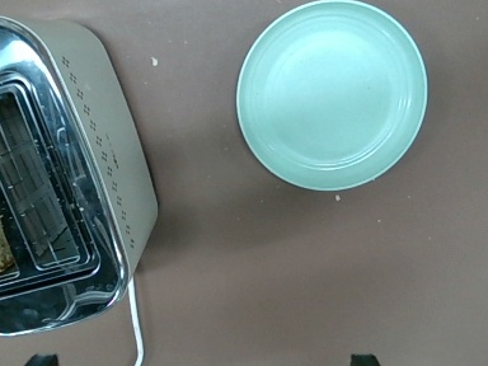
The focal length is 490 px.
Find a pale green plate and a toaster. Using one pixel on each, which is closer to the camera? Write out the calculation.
Pale green plate: at (331, 90), depth ≈ 52.8 cm
Toaster: at (28, 95), depth ≈ 35.2 cm
Compare the depths: 35.2 < 52.8
Closer to the camera: toaster
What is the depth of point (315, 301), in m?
0.605
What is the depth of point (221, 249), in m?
0.585
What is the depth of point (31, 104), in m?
0.353
